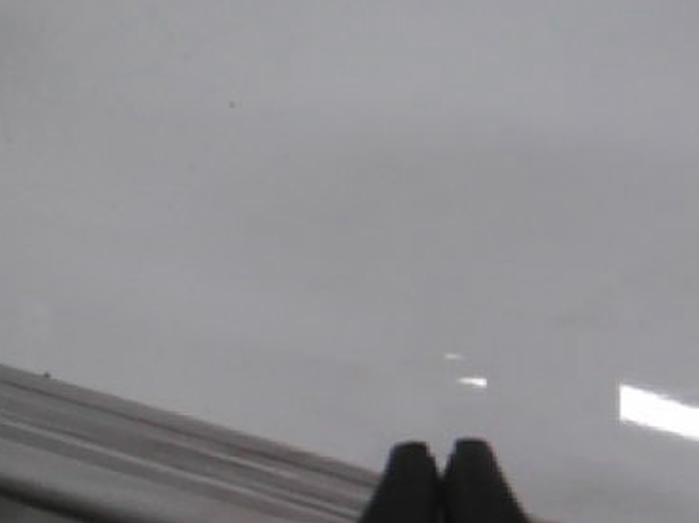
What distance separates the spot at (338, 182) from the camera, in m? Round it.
Around 0.16 m.
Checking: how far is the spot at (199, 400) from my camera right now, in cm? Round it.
Around 17 cm.
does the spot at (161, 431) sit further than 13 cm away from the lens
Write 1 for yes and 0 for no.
1
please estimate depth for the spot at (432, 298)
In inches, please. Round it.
Around 6 in.
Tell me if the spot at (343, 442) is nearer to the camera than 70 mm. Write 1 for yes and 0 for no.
0
